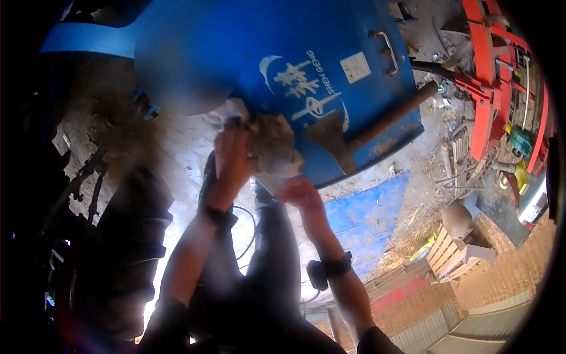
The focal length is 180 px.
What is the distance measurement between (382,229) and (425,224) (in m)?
1.38

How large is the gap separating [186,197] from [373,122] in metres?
1.23

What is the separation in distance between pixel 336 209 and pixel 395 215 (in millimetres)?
982

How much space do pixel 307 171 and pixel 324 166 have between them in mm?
48

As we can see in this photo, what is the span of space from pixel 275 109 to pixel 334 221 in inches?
53.29

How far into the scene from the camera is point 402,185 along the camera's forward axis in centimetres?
148.5

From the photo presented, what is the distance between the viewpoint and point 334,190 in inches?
51.26

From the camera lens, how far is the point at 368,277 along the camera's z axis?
353.2 centimetres

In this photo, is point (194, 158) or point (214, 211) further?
point (194, 158)

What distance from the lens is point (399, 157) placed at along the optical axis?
1262mm

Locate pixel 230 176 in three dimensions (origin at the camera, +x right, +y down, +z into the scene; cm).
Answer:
(-11.1, -0.2, 35.9)

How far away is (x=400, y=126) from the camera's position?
0.41 m

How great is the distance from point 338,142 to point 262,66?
226 millimetres

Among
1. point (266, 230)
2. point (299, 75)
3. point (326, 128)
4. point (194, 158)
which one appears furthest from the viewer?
point (194, 158)

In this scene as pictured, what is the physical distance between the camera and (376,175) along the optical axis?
1.30m

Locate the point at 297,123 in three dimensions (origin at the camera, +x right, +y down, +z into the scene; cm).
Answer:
(2.7, -11.7, 38.2)

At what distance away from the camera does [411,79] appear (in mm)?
324

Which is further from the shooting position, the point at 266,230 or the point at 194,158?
the point at 194,158

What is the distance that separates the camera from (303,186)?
349mm

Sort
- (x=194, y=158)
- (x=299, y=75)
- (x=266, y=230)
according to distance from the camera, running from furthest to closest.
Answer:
(x=194, y=158)
(x=266, y=230)
(x=299, y=75)

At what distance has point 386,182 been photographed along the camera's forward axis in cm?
139.3

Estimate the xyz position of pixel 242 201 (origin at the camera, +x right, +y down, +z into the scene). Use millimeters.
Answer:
(-284, 155, 1175)

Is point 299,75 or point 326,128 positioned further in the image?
point 326,128
